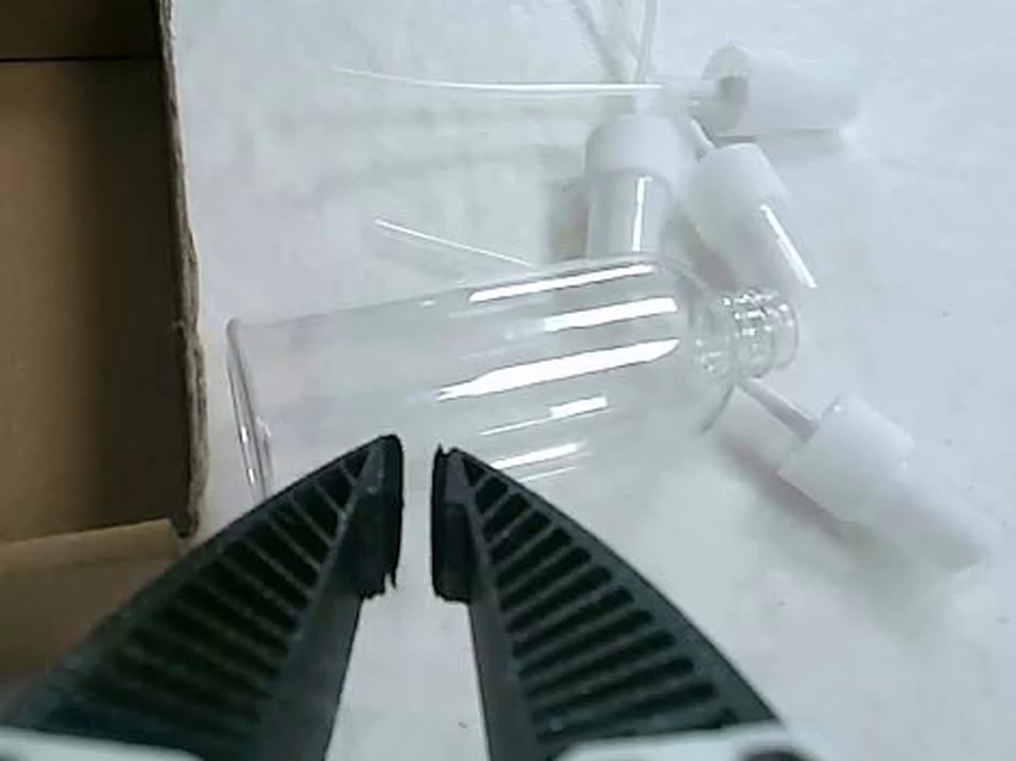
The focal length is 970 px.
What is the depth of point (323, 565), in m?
0.110
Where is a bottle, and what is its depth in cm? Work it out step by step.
Location: (554, 368)
Opposite edges: (237, 425), (795, 328)
Span in pixels = sqrt((795 - 237)**2 + (425 - 328)**2) = 566 px
Physical span ~ 12.5 cm
Depth = focal length * physical span / span in pixels = 970 * 12.5 / 566 = 21.4 cm
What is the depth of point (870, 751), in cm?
18.6
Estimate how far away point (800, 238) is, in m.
0.251
